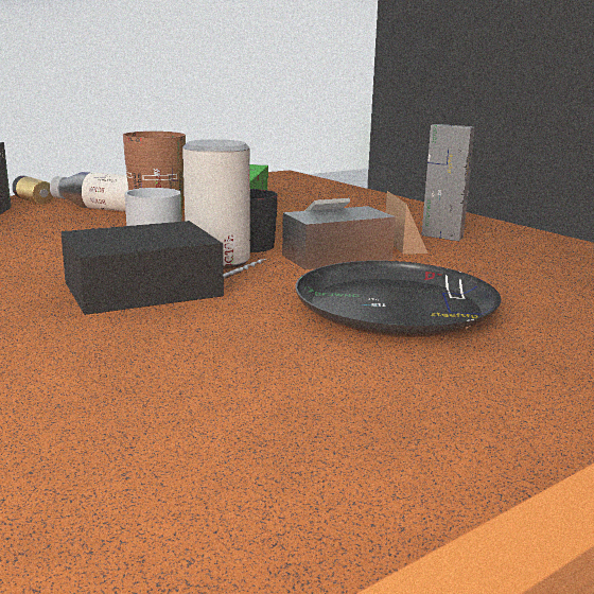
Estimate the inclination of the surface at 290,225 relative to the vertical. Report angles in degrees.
0

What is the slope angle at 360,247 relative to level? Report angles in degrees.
90

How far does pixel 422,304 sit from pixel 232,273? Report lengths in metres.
0.191

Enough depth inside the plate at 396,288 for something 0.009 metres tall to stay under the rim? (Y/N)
Y.

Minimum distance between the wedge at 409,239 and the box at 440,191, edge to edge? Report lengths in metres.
0.018

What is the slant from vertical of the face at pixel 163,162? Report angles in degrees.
3

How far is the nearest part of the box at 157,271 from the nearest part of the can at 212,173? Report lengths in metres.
0.005

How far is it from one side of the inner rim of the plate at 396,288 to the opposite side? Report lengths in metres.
0.171

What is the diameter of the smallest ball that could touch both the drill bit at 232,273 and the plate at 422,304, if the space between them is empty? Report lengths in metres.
0.084

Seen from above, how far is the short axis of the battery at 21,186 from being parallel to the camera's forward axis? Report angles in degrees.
44

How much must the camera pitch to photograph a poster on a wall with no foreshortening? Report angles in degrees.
19

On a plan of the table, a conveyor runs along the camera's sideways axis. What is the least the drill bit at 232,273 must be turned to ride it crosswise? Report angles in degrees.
31

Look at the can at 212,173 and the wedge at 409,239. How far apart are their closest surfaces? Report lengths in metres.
0.172

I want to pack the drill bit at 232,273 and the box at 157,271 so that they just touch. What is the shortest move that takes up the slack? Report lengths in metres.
0.014

